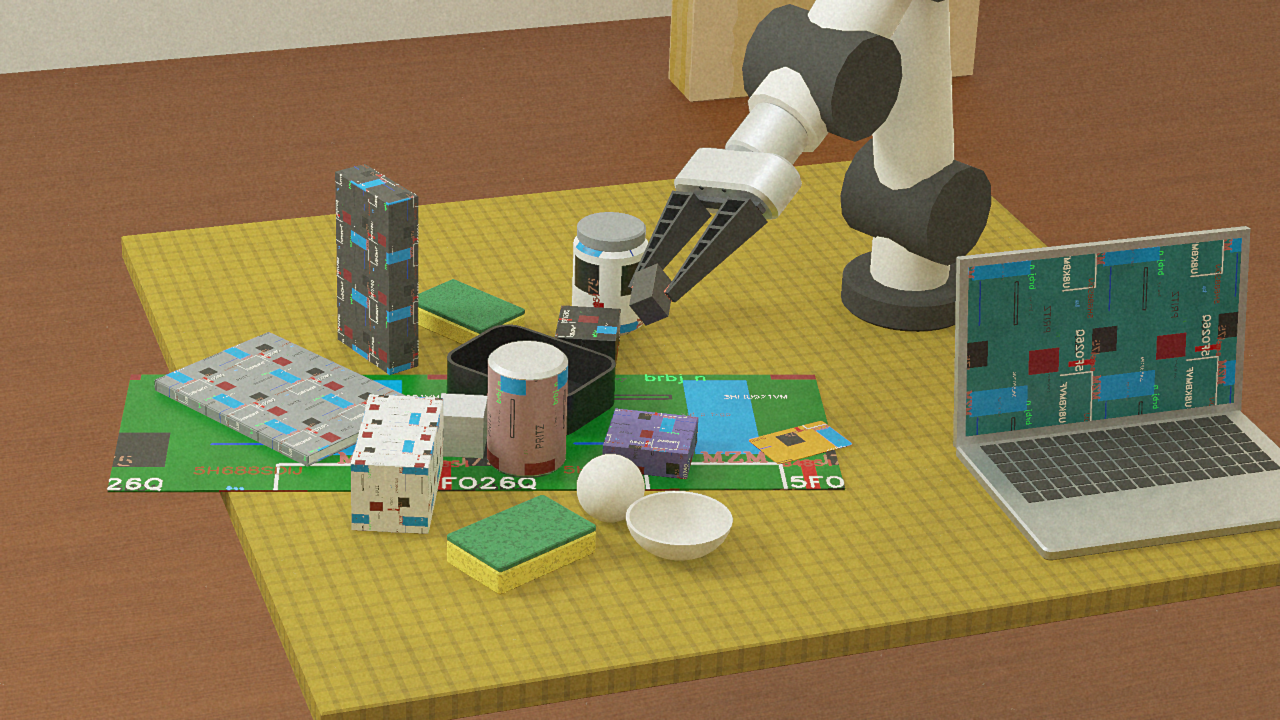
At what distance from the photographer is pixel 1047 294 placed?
266.1 centimetres

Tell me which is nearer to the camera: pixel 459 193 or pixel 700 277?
pixel 700 277

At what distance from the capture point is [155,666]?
3507 millimetres

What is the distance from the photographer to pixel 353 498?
8.206 feet

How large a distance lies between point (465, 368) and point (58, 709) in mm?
978

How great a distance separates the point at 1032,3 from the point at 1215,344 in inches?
125.67

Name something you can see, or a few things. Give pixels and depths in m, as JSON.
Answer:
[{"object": "block", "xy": [464, 425], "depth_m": 2.628}]

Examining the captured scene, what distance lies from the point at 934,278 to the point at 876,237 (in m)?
0.074

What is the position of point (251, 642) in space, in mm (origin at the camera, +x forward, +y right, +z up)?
(3563, -495, -360)

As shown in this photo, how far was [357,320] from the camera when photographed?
2811 mm

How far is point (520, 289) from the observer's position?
2981 millimetres

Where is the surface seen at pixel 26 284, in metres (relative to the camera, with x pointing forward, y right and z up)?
(4.470, -0.980, 0.121)

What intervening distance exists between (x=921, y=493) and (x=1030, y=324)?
0.198 meters

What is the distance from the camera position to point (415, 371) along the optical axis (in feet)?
9.197

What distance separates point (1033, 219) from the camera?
4838mm

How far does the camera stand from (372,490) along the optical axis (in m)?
2.497

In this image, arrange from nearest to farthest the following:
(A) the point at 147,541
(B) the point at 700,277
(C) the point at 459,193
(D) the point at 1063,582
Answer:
1. (D) the point at 1063,582
2. (B) the point at 700,277
3. (A) the point at 147,541
4. (C) the point at 459,193

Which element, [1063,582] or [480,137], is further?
[480,137]
